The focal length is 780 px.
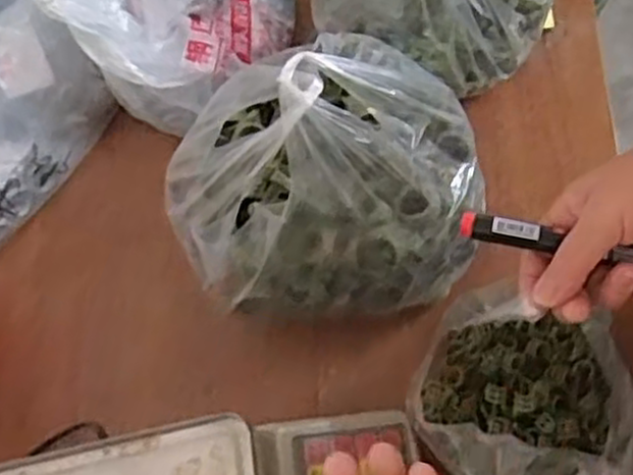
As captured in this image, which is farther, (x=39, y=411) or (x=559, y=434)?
(x=39, y=411)

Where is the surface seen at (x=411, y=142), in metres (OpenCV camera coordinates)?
(0.059, -0.059, 0.473)

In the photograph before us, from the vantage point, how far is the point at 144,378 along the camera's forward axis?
568mm

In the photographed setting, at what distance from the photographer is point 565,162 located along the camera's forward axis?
572mm

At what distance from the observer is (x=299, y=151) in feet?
1.433

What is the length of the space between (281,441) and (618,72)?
1147 millimetres

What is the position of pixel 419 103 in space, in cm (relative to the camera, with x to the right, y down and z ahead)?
(6.4, -8.3, 47.2)

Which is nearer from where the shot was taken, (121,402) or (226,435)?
(226,435)

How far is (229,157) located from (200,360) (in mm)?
172

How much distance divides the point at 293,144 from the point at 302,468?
17.8 cm

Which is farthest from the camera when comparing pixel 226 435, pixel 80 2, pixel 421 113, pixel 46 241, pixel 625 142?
pixel 625 142

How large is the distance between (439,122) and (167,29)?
0.229 m

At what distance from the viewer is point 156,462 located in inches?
16.95

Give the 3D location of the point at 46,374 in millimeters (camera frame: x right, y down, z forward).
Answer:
(-184, 93, 578)

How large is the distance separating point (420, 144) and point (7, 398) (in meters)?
0.336

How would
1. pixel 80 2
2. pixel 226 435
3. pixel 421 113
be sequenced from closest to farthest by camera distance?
pixel 226 435 → pixel 421 113 → pixel 80 2

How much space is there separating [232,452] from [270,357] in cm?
14.8

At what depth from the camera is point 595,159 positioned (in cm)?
57.0

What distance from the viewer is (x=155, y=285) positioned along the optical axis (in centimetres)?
58.5

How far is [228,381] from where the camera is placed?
1.853 feet

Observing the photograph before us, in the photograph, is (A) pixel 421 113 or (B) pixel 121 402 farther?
(B) pixel 121 402

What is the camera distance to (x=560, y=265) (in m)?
0.397

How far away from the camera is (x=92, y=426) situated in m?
0.560
